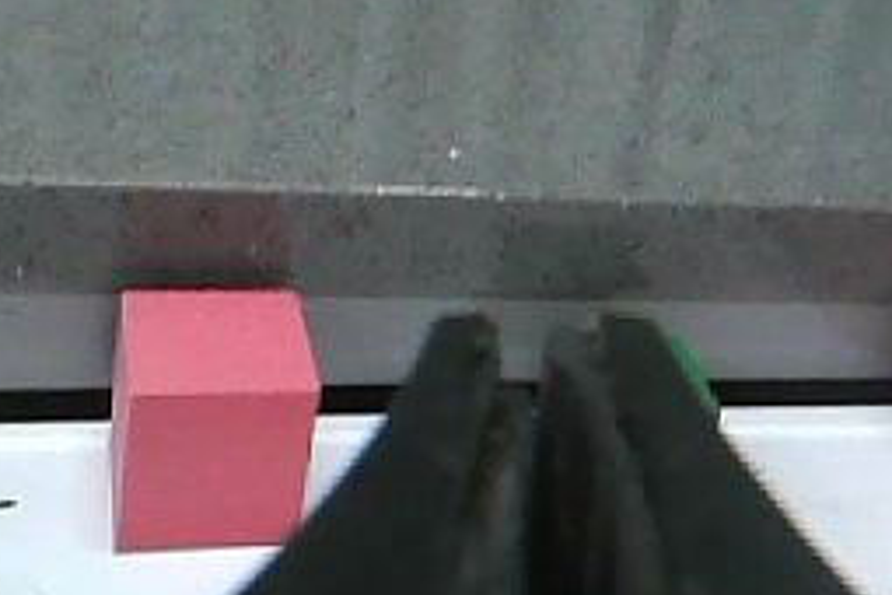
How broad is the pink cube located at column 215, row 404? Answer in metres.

About 0.062 metres.

